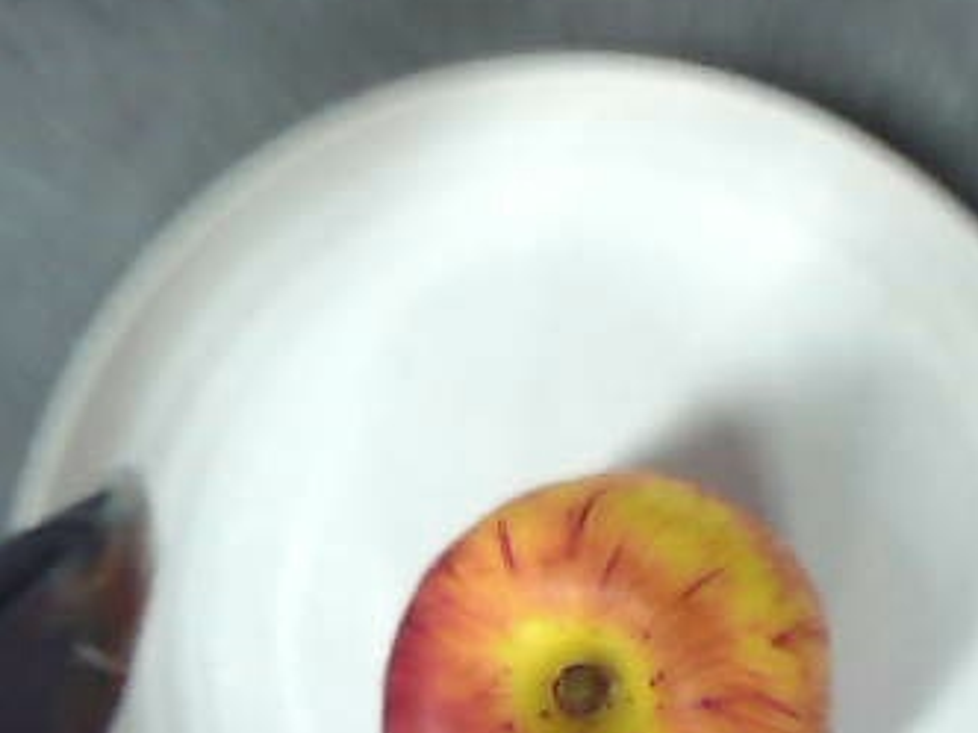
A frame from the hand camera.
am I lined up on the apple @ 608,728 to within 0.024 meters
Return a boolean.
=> False
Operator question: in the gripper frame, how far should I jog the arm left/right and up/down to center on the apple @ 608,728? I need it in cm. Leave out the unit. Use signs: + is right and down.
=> 0.4, 5.5
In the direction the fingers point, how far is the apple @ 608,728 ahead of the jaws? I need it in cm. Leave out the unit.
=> 3.3
